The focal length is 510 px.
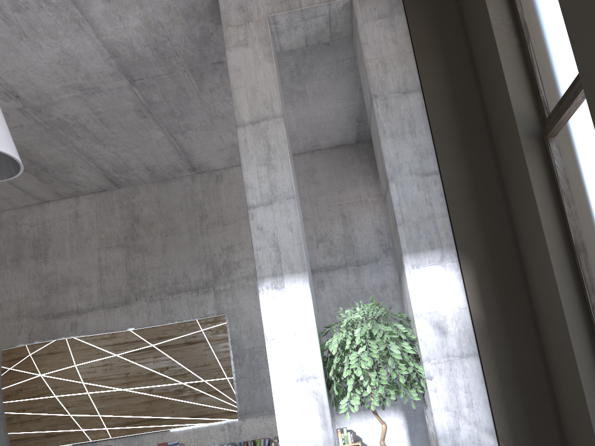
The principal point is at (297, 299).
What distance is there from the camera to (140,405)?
732 cm

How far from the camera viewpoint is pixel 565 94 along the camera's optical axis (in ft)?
10.2

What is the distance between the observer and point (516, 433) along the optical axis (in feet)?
11.8

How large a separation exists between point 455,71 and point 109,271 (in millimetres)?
5754

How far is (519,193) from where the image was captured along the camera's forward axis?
3627 millimetres

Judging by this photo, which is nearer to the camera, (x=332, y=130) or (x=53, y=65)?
(x=53, y=65)

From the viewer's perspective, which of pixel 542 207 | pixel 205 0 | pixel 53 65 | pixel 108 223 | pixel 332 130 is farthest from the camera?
pixel 108 223

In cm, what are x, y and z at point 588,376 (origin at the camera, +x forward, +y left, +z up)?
(314, -179, -47)

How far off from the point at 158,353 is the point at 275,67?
458 centimetres

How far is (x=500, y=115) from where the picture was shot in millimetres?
3731

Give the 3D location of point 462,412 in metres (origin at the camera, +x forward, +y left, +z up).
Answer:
(3.67, -1.19, -0.81)

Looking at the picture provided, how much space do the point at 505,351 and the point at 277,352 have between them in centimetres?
168

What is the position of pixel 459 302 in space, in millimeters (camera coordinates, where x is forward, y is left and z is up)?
(3805, -1213, -23)

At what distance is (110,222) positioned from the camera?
7.97 metres

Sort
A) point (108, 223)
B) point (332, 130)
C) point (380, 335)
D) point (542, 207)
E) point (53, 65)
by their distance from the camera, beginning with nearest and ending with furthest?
point (542, 207), point (380, 335), point (53, 65), point (332, 130), point (108, 223)

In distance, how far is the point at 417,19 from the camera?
4237mm

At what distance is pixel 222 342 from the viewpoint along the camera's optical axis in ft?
24.3

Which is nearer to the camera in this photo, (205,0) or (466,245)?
(466,245)

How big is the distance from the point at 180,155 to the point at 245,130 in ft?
11.1

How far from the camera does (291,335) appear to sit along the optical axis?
3.91 metres

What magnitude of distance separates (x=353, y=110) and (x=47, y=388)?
228 inches

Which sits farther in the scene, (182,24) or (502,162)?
(182,24)

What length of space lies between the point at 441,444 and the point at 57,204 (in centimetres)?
708
